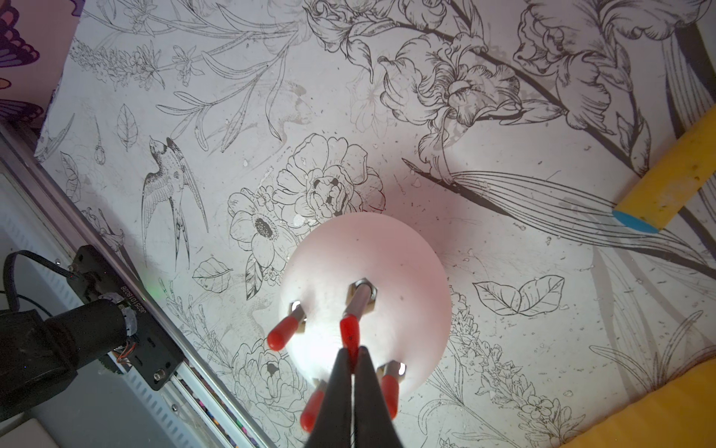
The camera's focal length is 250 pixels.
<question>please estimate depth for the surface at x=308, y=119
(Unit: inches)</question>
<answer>Approx. 9.3 inches.</answer>
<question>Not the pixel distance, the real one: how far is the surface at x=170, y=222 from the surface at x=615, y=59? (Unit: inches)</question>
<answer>Approx. 16.9 inches.</answer>
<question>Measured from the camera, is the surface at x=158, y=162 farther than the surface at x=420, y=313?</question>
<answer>Yes.</answer>
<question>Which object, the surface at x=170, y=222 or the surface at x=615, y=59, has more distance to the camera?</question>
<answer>The surface at x=170, y=222.</answer>
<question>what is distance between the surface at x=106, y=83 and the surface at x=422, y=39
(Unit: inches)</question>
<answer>Approx. 14.1 inches.</answer>
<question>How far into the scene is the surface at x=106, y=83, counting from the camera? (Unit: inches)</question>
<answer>Approx. 11.6 inches.</answer>
